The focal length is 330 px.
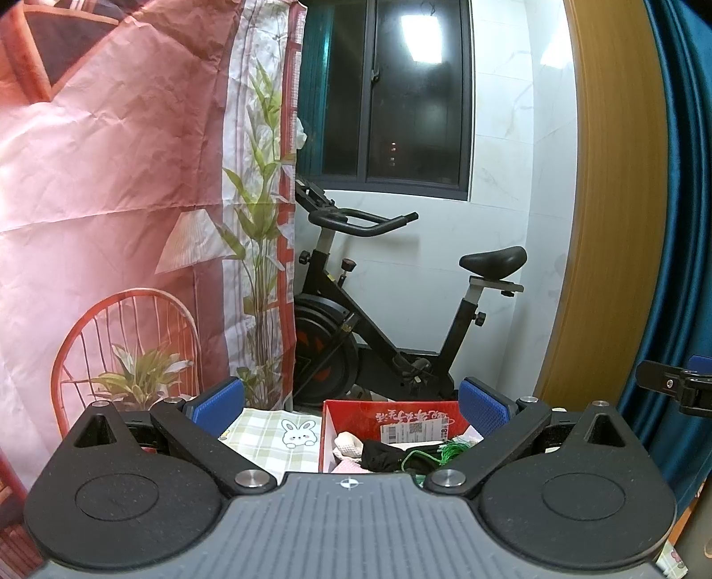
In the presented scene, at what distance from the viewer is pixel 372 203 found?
1.446 m

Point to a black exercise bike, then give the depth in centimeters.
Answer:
(365,324), 129.5 centimeters

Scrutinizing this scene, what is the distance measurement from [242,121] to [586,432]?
0.919 metres

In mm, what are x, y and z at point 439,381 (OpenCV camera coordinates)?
(349, 311, 1264)

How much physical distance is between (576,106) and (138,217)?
1.112m

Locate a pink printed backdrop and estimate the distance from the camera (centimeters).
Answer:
(111, 201), 43.9 centimeters

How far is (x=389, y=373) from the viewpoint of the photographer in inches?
52.70

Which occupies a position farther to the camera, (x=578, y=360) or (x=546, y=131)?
(x=546, y=131)

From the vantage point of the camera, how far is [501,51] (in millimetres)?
1072

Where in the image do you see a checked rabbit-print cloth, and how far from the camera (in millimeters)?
[276, 441], 626 millimeters

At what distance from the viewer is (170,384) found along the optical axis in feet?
2.132

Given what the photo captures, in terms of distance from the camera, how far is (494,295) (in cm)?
139.9

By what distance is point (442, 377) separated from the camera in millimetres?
1266

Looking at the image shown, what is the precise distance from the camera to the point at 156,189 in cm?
53.7

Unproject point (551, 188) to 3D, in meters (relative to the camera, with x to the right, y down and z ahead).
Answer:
(0.734, -0.419, 1.015)

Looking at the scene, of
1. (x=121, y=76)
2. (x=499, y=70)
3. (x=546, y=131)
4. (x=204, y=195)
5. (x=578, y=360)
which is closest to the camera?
(x=121, y=76)

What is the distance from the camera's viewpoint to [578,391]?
0.803 m

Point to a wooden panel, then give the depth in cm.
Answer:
[605,201], 65.4 cm

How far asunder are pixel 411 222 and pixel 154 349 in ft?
3.796

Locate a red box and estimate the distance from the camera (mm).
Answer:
[392,419], 579 mm

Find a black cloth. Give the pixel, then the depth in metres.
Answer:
(387, 457), 0.463 metres

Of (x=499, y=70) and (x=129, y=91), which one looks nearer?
(x=129, y=91)

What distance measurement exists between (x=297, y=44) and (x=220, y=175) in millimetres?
629
